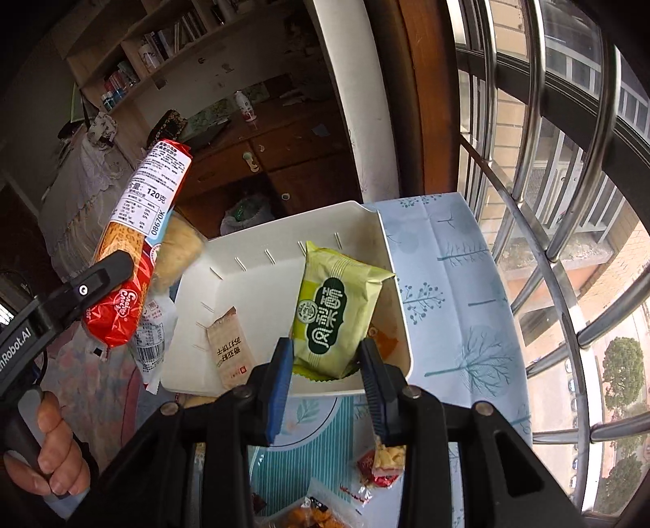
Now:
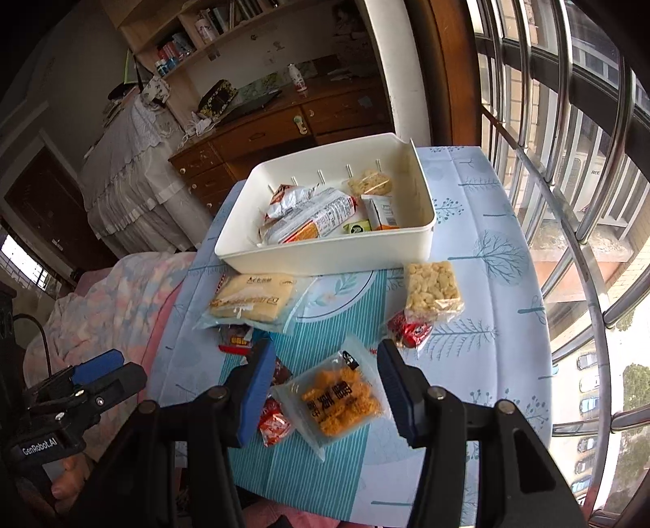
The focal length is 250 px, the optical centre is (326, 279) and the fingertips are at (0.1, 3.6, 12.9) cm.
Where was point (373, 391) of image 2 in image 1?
[346, 525]
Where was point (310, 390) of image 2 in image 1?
[286, 526]
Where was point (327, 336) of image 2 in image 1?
[295, 468]
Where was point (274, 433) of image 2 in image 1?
out of view
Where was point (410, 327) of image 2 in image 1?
[379, 478]
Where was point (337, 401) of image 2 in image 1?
out of view
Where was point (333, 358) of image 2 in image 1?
[302, 502]
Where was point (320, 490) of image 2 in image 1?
out of view
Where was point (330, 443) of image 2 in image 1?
out of view
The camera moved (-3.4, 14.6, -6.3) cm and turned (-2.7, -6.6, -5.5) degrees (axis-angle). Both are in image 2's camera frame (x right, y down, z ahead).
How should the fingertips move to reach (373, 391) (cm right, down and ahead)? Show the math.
Match in image 1: (346, 525)
Lens distortion: too large to triangulate
Depth ≈ 23.8 cm
Right of the camera ≈ 4.9 cm
Down from the camera ≈ 11.7 cm
From the fingertips = (right, down, depth) - fingertips = (4.9, 11.7, 23.8) - (0.1, 3.6, 12.9) = (4.8, 8.1, 10.9) cm
Would the fingertips close on that exact spot? no
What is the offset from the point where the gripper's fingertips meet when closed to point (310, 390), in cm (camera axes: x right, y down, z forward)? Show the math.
Match in image 1: (286, 526)
Lens distortion: too large to triangulate
Depth ≈ 25.7 cm
Right of the camera ≈ -1.7 cm
Down from the camera ≈ 12.2 cm
From the fingertips = (right, down, depth) - fingertips = (-1.7, 12.2, 25.7) - (0.1, 3.6, 12.9) = (-1.8, 8.6, 12.8) cm
Would the fingertips close on that exact spot? no
